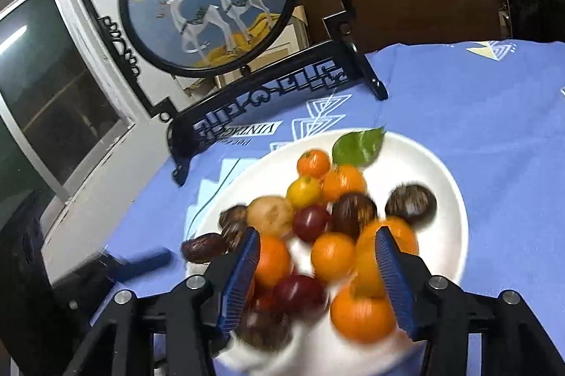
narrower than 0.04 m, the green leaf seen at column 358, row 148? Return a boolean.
False

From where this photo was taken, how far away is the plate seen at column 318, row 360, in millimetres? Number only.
147

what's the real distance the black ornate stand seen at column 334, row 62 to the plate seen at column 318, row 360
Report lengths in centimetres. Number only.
41.4

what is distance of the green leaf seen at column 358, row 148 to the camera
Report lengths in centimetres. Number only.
25.3

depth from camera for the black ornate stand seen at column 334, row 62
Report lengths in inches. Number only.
16.4

